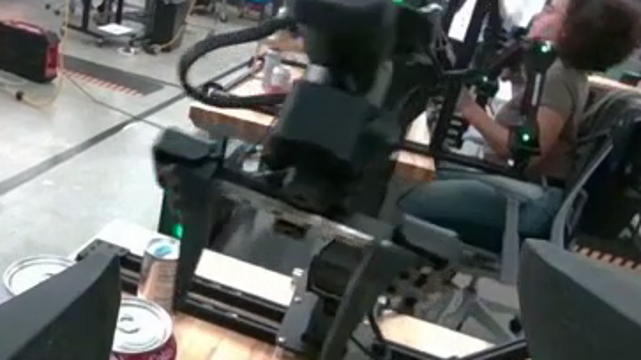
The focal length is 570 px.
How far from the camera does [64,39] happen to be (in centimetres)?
538.4

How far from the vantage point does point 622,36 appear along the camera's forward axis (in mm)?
1990

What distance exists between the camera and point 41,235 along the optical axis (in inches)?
93.64

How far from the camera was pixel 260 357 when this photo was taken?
759 mm

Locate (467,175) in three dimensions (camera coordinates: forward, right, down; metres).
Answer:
(2.062, 0.493, -0.016)

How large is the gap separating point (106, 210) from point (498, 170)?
1811mm

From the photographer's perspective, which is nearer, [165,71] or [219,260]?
[219,260]

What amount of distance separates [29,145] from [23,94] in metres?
0.991

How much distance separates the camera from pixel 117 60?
204.01 inches

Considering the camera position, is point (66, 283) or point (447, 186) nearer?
point (66, 283)

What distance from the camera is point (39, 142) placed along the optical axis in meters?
3.252

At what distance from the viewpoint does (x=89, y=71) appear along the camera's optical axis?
4.749m

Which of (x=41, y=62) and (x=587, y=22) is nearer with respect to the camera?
(x=587, y=22)

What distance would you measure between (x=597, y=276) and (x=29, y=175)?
3.163 m

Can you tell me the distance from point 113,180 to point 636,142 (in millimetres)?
2404

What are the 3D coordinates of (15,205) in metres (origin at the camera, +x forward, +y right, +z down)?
(2.544, -1.452, 0.122)

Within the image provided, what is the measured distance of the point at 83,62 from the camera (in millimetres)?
4893

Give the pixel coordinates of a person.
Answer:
(555,67)
